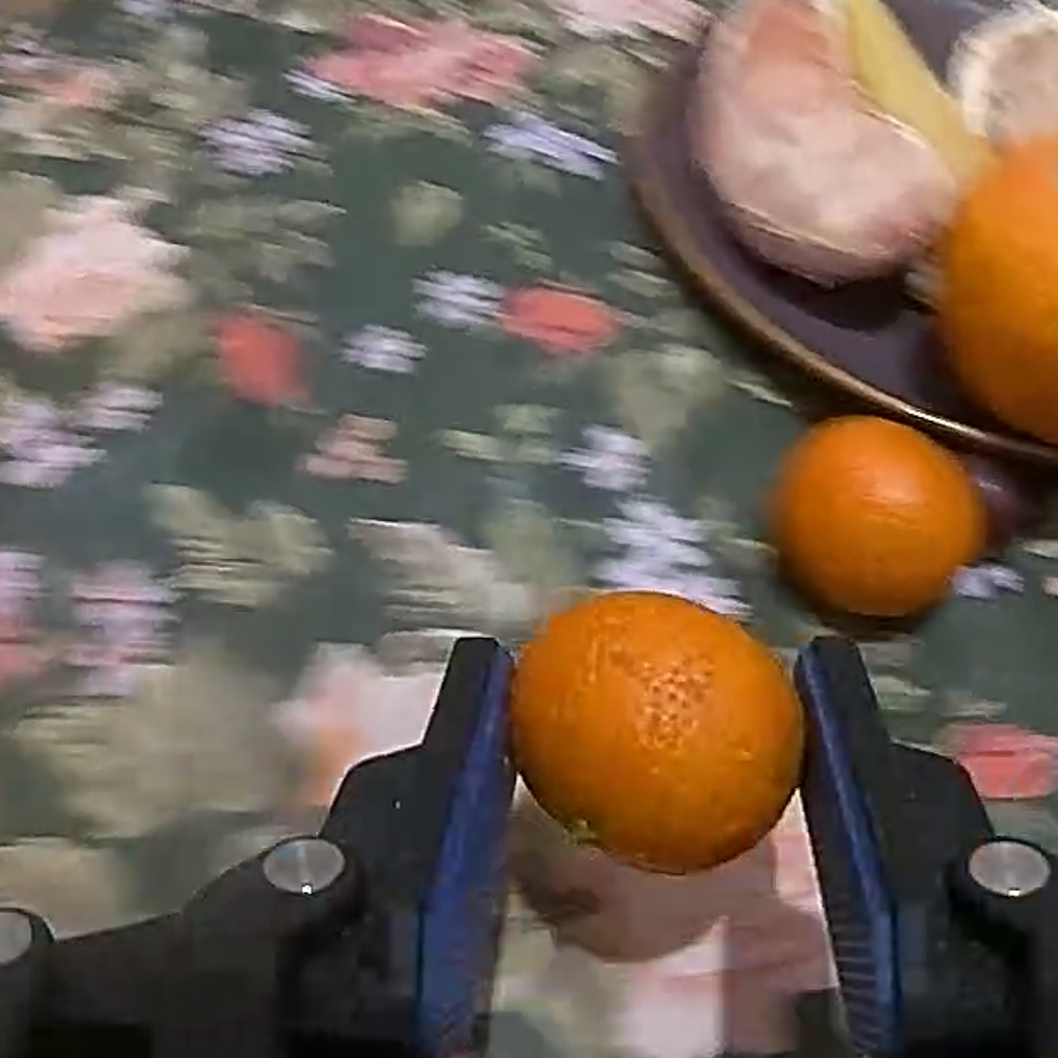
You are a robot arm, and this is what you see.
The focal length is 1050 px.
Q: With the gripper camera view in mind, would the large orange seen at 653,723 be narrower than 1 cm?
1: Yes 2: No
A: 2
Q: Which way does the large orange seen at 653,723 need to move relative to the camera to reach the brown round plate seen at 833,346, farther or closer?
1: farther 2: closer
A: 1
Q: Does the brown round plate seen at 833,346 need to move down or up in the image so that it reaches the large orange seen at 653,723?
1: up 2: down
A: 2
Q: Which is it in the photo: is the brown round plate seen at 833,346 to the left or to the right of the large orange seen at 653,723?
1: left 2: right
A: 2
